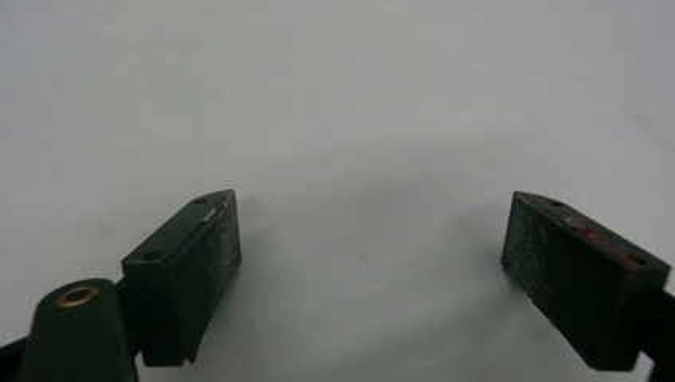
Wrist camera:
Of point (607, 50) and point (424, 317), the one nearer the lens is point (424, 317).
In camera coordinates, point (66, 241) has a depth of eleven centimetres.
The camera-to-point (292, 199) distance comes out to twelve centimetres.
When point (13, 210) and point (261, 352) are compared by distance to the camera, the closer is point (261, 352).
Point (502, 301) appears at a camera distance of ten centimetres.
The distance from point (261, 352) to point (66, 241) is eight centimetres.
